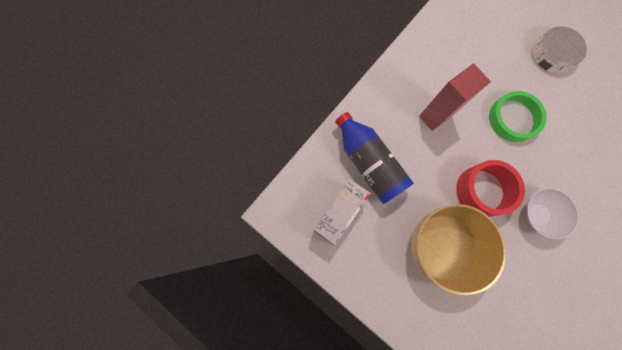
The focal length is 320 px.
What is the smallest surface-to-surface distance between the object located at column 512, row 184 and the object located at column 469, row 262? around 0.01 metres
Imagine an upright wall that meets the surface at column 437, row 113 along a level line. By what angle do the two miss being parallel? around 0°
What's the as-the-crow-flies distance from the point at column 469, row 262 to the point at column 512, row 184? around 0.16 metres
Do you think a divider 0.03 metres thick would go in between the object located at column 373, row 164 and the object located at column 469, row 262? yep
